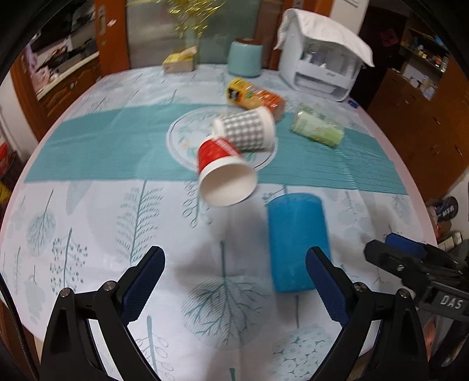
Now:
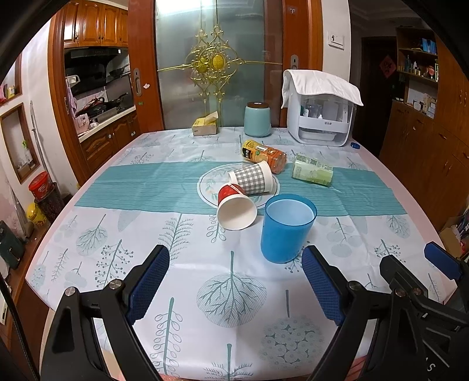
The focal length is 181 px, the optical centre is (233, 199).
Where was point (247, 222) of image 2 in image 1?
[241, 195]
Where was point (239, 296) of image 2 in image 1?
[238, 310]
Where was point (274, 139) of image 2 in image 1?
[264, 81]
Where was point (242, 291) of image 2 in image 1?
[241, 302]
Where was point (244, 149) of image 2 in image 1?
[230, 89]
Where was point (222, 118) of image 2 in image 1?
[200, 56]
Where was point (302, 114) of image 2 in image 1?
[302, 59]
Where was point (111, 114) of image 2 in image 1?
[74, 62]
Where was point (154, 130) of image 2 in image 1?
[118, 71]
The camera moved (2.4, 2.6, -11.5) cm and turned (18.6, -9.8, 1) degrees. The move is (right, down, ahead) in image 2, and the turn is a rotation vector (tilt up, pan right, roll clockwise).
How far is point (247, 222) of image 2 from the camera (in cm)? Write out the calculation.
In image 1: (241, 195)
Lens distortion: small
Corrected for the turn = (241, 195) rotated by (-18.6, 9.8, -1) degrees = (274, 256)
Disparity in y = 256 - 222 = 34 px
Pixels from centre = 256 - 199 = 57 px
Depth = (focal length * move down - pixels from centre * move ahead) / disparity = (181 * 2.6 - 57 * (-11.5)) / 34 = (470.6 - (-655.5)) / 34 = 1126.1 / 34 = 33.1 cm
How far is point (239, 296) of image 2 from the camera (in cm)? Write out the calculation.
In image 1: (238, 310)
Lens distortion: too large to triangulate
Depth: about 23.4 cm
